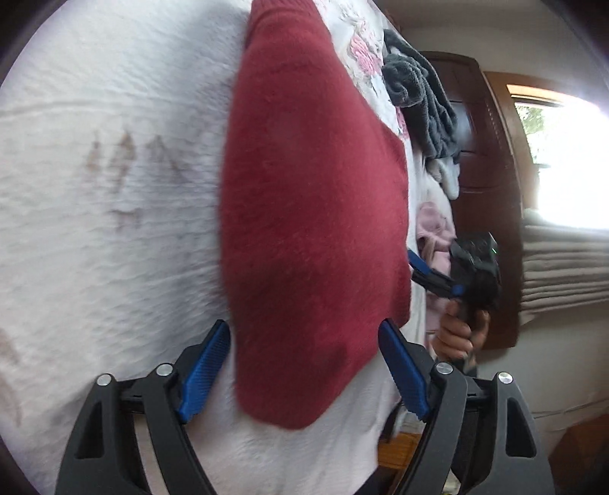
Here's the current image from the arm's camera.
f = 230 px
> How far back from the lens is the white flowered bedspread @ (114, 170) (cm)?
In camera coordinates, the white flowered bedspread @ (114, 170) has a depth of 6.4 cm.
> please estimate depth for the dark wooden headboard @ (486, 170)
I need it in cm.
Along the camera's viewing axis, the dark wooden headboard @ (486, 170) is 84.3 cm out.
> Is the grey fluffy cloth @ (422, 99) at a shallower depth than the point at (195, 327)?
No
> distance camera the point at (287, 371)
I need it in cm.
The distance from the camera to the point at (287, 371) is 10.9 cm.
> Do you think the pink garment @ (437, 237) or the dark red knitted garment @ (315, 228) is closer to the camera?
In the comparison between the pink garment @ (437, 237) and the dark red knitted garment @ (315, 228), the closer to the camera is the dark red knitted garment.
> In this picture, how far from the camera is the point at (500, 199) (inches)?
The camera sees the point at (500, 199) at a depth of 32.5 in.
